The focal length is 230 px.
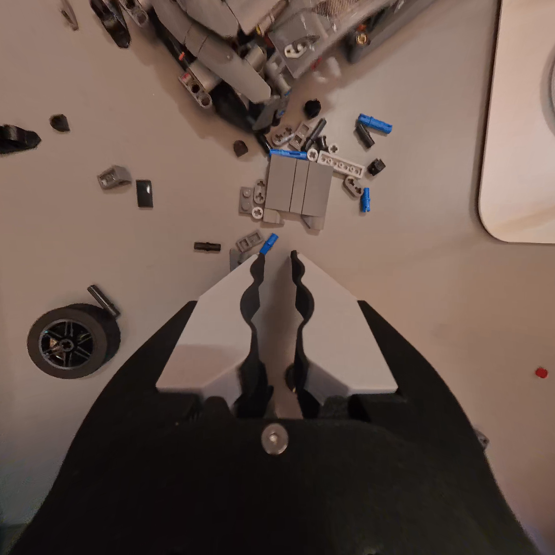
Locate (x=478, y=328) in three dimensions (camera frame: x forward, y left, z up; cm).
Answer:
(18.4, -15.9, -4.0)

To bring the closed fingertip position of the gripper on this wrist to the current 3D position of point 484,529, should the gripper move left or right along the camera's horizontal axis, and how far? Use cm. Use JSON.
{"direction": "right", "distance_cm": 3.4}

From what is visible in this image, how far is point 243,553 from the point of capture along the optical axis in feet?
0.119

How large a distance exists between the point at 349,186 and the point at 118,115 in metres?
0.147

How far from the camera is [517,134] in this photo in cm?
16.7

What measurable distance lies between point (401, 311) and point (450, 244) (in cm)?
6.2

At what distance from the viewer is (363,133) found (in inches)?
6.00

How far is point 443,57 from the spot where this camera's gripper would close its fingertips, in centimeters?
17.5

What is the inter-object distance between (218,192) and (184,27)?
0.075 metres

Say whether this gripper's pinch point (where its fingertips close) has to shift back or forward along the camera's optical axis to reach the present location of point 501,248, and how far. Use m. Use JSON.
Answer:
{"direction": "forward", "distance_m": 0.027}

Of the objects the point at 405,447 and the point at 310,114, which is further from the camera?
the point at 310,114

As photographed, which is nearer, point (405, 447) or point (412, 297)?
point (405, 447)

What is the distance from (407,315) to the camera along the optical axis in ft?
0.575

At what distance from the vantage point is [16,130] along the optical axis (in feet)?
0.416

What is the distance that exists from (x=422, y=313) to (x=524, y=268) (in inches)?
3.61

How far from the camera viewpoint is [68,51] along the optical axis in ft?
0.429

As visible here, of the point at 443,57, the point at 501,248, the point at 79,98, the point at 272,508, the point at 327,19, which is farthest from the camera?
the point at 501,248

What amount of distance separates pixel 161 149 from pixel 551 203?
0.282 m

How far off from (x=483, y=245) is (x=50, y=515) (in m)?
0.249

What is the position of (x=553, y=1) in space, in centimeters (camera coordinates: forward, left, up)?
(15.9, -18.9, 18.9)

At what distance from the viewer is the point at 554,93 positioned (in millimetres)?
161

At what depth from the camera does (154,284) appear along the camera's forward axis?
5.93 inches

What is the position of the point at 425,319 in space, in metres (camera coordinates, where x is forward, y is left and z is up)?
(0.177, -0.113, -0.032)

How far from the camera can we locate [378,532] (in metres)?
0.038

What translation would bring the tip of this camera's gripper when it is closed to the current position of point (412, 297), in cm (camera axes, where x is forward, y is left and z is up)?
(2.2, -10.1, -2.9)

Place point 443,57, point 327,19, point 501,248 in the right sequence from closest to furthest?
point 327,19
point 443,57
point 501,248
